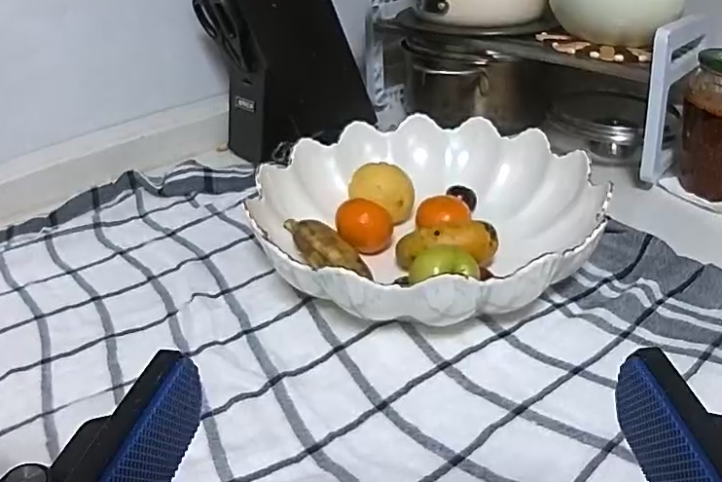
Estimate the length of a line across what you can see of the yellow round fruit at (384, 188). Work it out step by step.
Actual size ≈ 5.7 cm
Endpoints: (354, 172), (412, 203)
Size in the image = sqrt((412 - 354)^2 + (203 - 172)^2) = 66 px
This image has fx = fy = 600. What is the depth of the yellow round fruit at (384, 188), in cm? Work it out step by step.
Depth = focal length * actual size / size in the image = 600 * 5.7 / 66 = 51.8 cm
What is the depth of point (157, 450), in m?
0.09
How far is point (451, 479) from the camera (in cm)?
29.9
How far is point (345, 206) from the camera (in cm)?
48.2
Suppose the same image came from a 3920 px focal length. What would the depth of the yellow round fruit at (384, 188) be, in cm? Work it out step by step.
Depth = focal length * actual size / size in the image = 3920 * 5.7 / 66 = 338.5 cm
